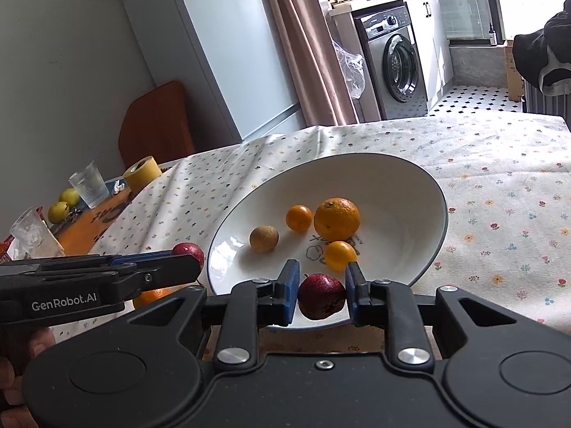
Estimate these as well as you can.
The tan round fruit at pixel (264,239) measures 1 inch across.
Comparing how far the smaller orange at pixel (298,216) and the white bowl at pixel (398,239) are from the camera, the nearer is the white bowl.
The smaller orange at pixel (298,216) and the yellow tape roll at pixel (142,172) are 17 inches apart.
